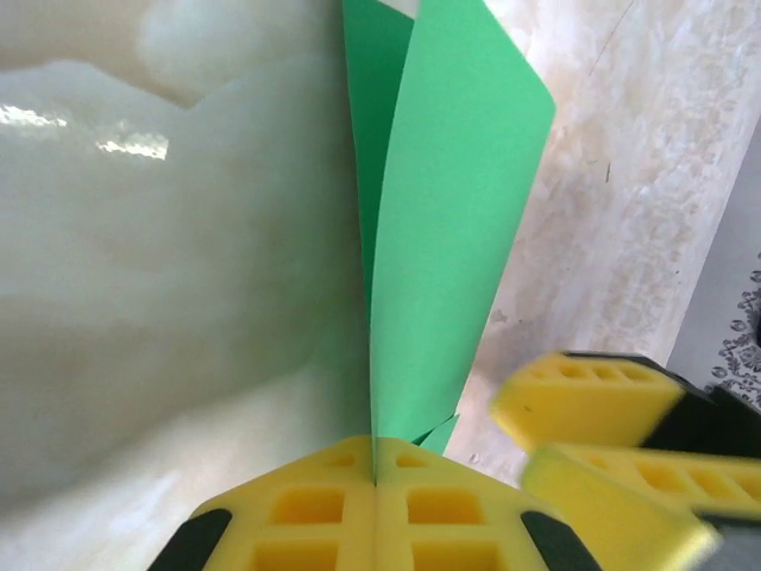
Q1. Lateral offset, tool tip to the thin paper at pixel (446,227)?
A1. 1.7 cm to the right

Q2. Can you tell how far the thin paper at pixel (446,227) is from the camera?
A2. 11.7 cm

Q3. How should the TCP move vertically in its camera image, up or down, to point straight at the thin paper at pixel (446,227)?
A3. Up

